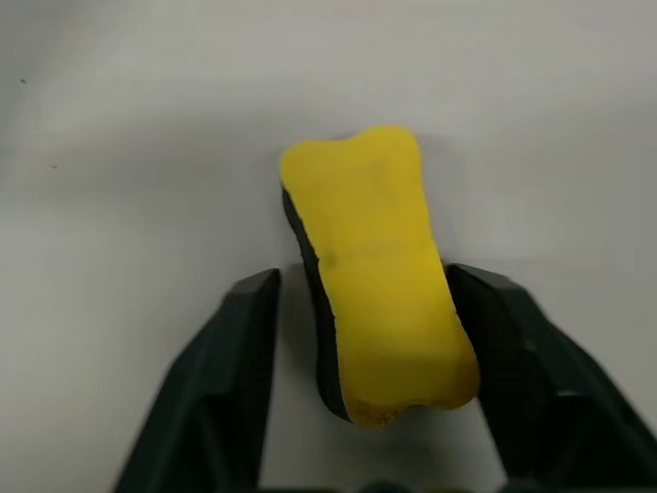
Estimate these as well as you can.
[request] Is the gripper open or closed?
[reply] The gripper is open, with its two fingers spread apart.
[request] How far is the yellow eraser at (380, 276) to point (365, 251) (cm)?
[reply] 0.7
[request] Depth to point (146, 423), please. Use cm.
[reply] 6.1
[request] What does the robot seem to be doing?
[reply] It seems to be lining up to pick up, or just letting go of, a yellow and black object.
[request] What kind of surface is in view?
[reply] It is a plain, smooth, whitish-grey surface.
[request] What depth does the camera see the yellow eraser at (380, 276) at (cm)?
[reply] 9.3
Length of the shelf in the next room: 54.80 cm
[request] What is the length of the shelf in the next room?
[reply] 54.80 cm
